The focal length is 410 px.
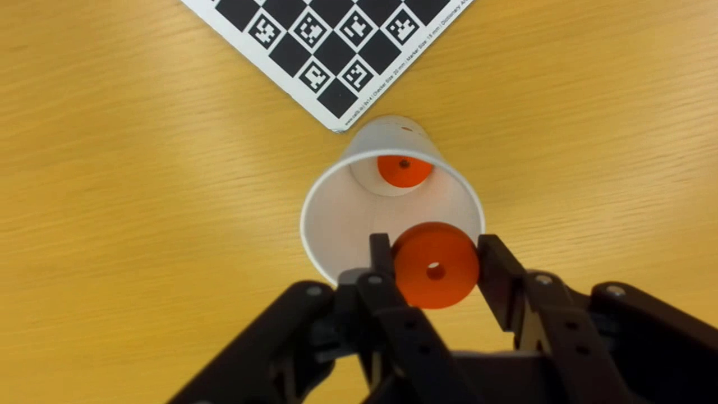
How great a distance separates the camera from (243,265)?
1.167ft

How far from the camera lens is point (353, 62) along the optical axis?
263 millimetres

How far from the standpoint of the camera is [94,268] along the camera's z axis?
14.52 inches

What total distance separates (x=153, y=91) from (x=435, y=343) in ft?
0.92

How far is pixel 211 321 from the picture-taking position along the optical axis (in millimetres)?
390

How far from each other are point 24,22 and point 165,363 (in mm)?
321

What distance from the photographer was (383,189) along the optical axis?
0.31m

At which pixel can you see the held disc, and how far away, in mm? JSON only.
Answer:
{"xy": [435, 269], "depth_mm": 169}

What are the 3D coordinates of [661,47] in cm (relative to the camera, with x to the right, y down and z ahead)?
(18.6, -9.7, 25.5)

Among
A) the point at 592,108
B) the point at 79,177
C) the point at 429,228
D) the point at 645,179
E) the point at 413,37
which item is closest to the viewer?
the point at 429,228

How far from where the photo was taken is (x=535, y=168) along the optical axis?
29.6cm

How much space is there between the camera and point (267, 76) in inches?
10.98

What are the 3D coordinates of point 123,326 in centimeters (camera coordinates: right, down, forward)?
(-23.1, 11.9, 40.1)

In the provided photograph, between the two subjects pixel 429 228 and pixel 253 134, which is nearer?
pixel 429 228

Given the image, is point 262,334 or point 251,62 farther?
point 251,62

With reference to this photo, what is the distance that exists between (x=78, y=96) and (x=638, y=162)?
0.40m

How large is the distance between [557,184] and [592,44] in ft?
0.32

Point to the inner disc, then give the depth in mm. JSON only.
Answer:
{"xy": [404, 172], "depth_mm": 285}

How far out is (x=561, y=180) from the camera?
30.0cm
